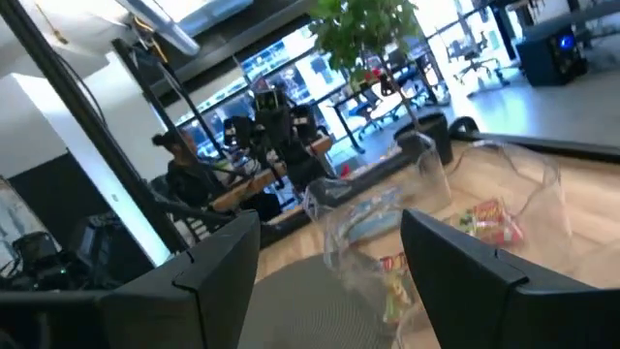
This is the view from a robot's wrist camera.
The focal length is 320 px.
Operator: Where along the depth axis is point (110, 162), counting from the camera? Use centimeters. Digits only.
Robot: 69.8
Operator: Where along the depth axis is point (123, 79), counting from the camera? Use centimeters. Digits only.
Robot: 348.1
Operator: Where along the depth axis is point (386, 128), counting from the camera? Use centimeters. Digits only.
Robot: 414.8
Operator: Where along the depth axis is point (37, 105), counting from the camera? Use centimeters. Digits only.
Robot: 283.5
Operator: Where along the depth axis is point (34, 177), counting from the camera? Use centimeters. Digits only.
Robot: 267.2
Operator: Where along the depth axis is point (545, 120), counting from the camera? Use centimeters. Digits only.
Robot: 250.6
